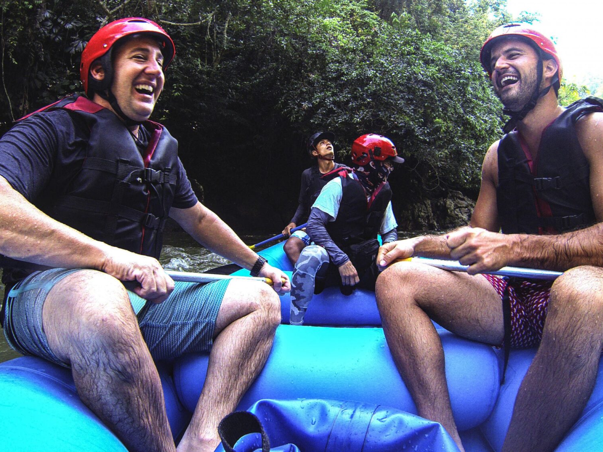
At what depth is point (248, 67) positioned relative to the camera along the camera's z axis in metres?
11.4

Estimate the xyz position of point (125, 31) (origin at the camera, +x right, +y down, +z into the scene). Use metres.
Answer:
(-0.65, -0.72, 1.88)

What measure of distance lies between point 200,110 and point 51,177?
1025cm

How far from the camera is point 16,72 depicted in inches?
357

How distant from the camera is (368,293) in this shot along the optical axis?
3275mm

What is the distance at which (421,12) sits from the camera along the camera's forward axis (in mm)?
16045

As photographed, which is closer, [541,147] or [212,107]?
[541,147]

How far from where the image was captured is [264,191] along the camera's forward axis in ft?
45.9

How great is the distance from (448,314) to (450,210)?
1387cm

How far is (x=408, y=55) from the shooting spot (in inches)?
418

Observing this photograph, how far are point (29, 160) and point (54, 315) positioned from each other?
50cm

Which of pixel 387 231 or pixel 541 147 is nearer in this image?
pixel 541 147

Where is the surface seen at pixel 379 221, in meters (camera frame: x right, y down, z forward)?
(0.55, -0.03, 3.60)

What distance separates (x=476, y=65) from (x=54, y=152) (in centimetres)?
1153

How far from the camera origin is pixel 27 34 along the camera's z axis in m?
8.50

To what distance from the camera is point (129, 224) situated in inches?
70.5

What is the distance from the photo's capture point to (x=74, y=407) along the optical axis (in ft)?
4.26

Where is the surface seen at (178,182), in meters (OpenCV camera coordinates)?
(-0.52, -0.18, 2.14)

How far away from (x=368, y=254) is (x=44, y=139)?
2.27 m

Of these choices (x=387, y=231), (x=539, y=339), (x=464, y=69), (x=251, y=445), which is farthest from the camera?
(x=464, y=69)

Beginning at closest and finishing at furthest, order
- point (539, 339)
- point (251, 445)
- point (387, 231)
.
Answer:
point (251, 445) → point (539, 339) → point (387, 231)

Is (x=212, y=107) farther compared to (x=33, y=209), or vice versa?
(x=212, y=107)

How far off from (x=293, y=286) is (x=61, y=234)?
1794mm
